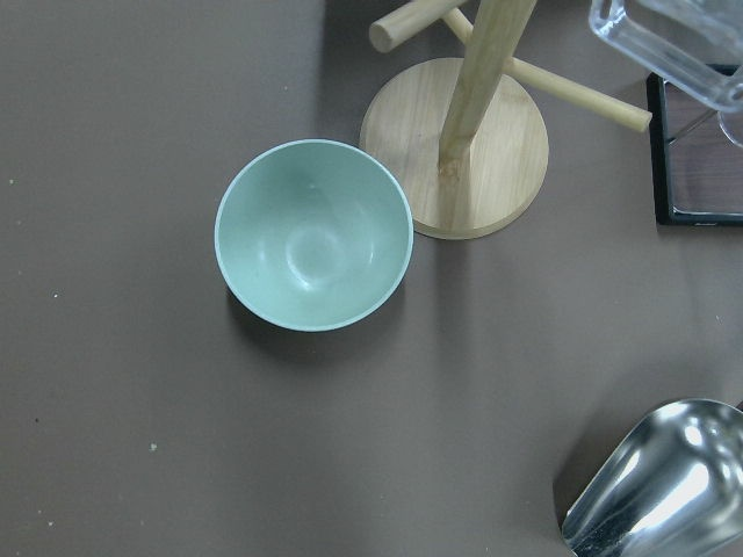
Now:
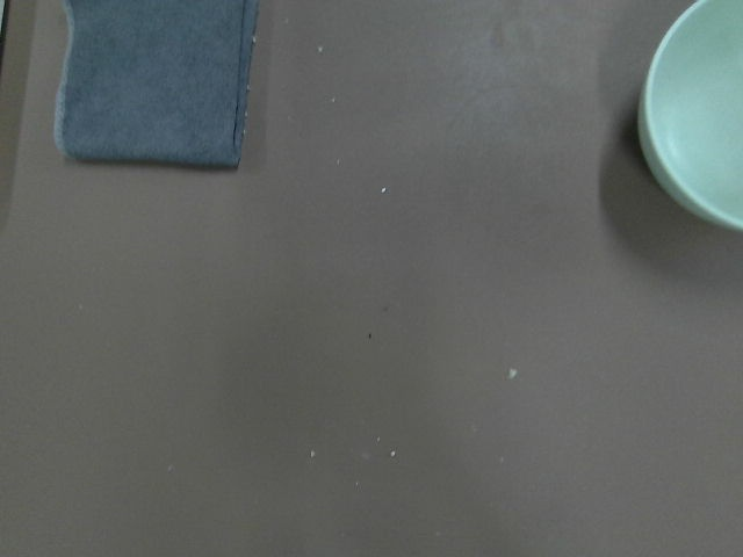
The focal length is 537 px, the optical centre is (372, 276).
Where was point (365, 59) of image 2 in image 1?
[47, 191]
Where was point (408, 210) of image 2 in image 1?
[74, 313]
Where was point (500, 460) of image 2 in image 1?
[141, 523]
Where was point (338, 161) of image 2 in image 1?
[19, 274]
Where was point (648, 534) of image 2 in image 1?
out of view
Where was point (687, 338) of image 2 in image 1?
[292, 409]
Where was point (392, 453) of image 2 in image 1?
[50, 523]
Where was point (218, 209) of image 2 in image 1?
out of view
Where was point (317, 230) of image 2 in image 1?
out of view
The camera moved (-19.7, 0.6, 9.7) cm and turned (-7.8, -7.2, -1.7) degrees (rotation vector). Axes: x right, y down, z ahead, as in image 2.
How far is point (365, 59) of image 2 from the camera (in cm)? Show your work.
In image 1: (47, 191)
Lens distortion: small
Corrected for the turn = (47, 191) rotated by (7.8, 7.2, 1.7) degrees = (128, 114)
Parallax in x = 128 - 365 = -237 px
Pixels from centre = 128 - 372 = -244 px
Depth = (focal length * move right - pixels from centre * move ahead) / parallax = (537 * (-19.7) - (-244) * 9.7) / (-237) = (-10578.9 - (-2366.8)) / (-237) = -8212.1 / (-237) = 34.7 cm
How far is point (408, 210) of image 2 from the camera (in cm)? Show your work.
In image 1: (74, 313)
Lens distortion: small
Corrected for the turn = (74, 313) rotated by (7.8, 7.2, 1.7) degrees = (157, 232)
Parallax in x = 157 - 408 = -251 px
Pixels from centre = 157 - 372 = -215 px
Depth = (focal length * move right - pixels from centre * move ahead) / parallax = (537 * (-19.7) - (-215) * 9.7) / (-251) = (-10578.9 - (-2085.5)) / (-251) = -8493.4 / (-251) = 33.8 cm
